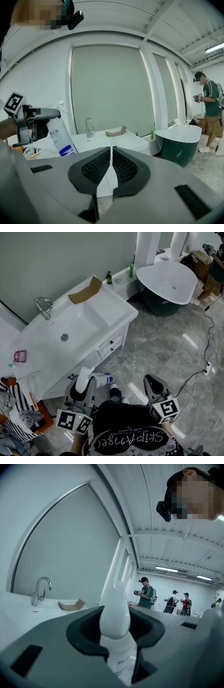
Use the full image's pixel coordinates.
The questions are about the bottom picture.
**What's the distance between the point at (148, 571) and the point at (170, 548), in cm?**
Looks like 217.5 centimeters.

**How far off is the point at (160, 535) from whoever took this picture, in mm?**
Somewhere near 1340 millimeters.

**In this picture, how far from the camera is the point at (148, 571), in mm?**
3782 millimeters from the camera.

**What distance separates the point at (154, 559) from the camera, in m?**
That's 2.785 meters.

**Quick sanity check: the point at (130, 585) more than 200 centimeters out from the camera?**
yes

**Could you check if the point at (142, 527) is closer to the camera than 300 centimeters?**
yes

